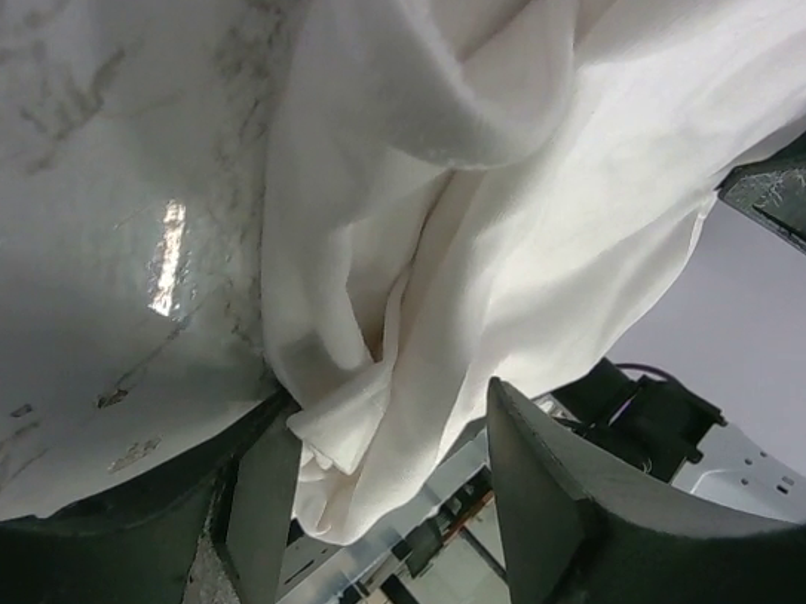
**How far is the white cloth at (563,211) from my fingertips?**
6.8 centimeters

